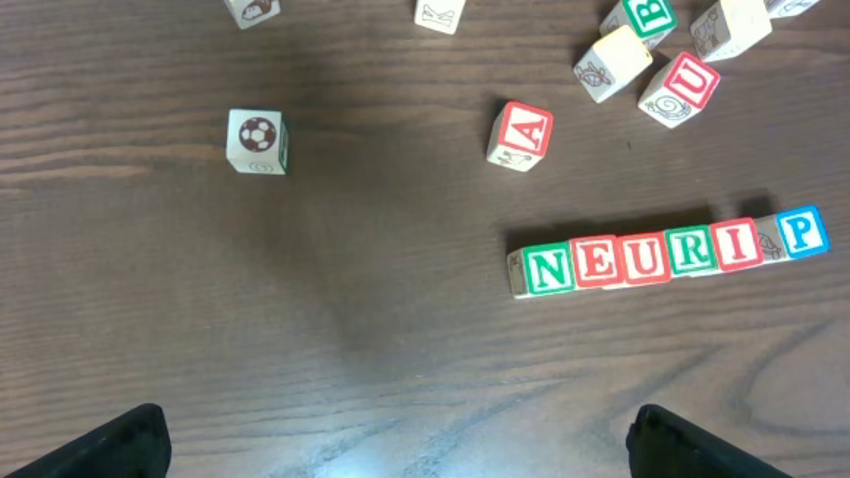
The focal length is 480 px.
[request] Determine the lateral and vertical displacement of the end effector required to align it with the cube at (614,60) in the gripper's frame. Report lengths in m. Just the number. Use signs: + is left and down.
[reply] (-0.139, -0.056)
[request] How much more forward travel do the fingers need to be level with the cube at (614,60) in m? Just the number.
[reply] 0.254
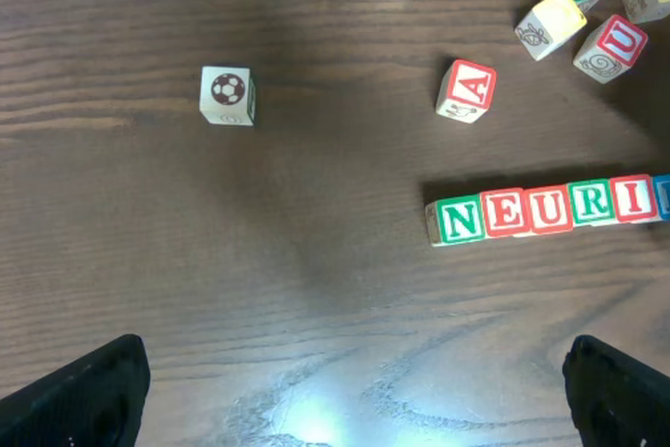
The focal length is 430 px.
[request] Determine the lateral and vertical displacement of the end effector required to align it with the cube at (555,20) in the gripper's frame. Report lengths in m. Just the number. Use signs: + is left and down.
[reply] (-0.138, -0.058)
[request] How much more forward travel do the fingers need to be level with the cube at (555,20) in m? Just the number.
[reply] 0.251
